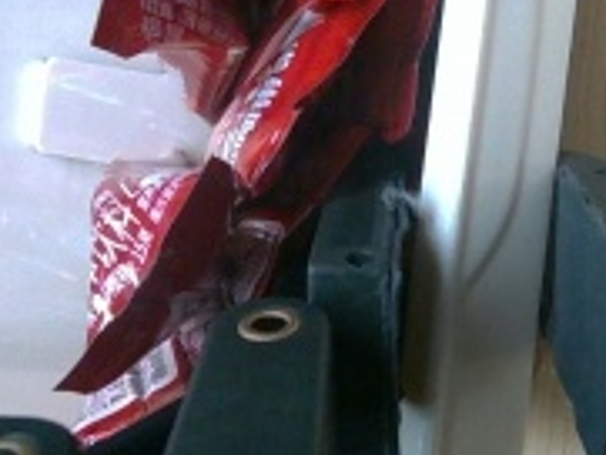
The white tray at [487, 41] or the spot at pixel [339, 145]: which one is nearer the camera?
white tray at [487, 41]

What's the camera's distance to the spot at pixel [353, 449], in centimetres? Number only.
8

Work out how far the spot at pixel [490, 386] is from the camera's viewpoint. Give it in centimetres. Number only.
9

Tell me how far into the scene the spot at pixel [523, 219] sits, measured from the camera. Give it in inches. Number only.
4

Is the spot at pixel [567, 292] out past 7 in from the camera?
no

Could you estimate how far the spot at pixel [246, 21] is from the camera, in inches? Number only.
5

